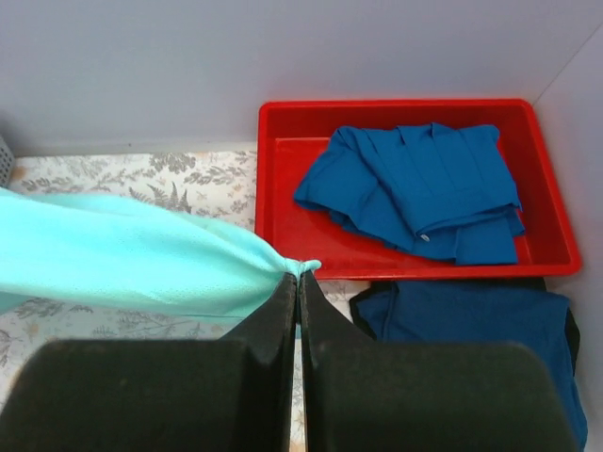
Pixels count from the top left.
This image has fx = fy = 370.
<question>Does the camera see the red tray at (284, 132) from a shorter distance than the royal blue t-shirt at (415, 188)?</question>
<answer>no</answer>
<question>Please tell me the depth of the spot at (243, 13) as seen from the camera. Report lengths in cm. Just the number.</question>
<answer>45.1</answer>
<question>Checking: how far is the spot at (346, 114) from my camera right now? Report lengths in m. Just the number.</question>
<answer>0.601</answer>
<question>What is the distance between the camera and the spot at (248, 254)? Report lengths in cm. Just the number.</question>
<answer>14.9</answer>
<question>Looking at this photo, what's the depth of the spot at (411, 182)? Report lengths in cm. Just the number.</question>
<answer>55.7</answer>
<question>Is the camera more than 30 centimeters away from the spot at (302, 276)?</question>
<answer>no</answer>
